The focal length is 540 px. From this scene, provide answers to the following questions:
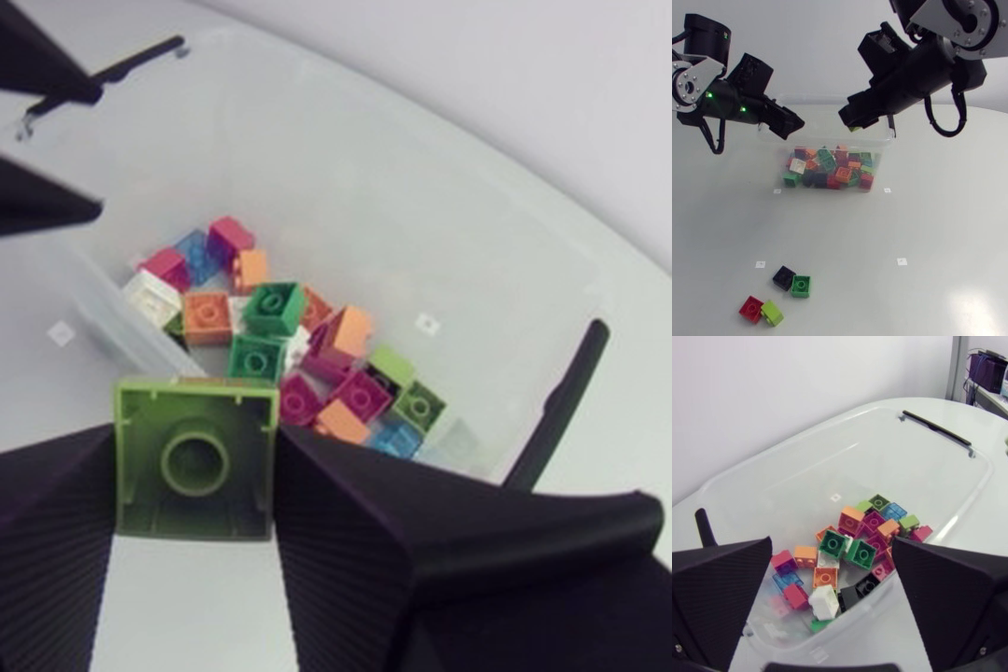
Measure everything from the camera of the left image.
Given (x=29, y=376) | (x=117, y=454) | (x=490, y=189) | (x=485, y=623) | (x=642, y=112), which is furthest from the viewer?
(x=642, y=112)

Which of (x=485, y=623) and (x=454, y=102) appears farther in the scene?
(x=454, y=102)

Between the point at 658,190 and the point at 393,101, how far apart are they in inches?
12.72

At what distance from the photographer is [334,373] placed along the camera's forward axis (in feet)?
1.197

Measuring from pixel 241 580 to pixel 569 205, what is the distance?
0.494 m

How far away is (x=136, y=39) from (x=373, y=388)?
1.708 ft

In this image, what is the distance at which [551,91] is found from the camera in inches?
19.59

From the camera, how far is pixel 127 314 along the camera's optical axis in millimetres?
185

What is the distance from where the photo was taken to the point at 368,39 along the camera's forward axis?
0.568 m

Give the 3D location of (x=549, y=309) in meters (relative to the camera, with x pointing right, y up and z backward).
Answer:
(0.117, 0.012, -0.276)

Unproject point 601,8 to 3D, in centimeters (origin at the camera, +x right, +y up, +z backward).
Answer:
(27.6, 29.3, -40.2)

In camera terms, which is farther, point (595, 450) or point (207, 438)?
point (595, 450)

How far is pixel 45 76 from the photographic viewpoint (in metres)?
0.189

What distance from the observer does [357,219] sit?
32.9 centimetres

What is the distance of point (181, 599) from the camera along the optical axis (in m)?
0.292

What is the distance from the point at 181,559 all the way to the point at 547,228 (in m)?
0.279

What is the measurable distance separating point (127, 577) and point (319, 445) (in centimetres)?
27.1

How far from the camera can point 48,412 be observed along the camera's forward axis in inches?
12.90

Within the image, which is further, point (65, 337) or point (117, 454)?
point (65, 337)

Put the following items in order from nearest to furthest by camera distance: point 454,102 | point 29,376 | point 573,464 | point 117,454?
1. point 117,454
2. point 29,376
3. point 573,464
4. point 454,102

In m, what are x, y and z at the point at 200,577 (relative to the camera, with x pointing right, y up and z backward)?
(-0.075, -0.150, -0.302)

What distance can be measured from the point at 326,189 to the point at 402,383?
0.445ft

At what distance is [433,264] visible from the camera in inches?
12.32
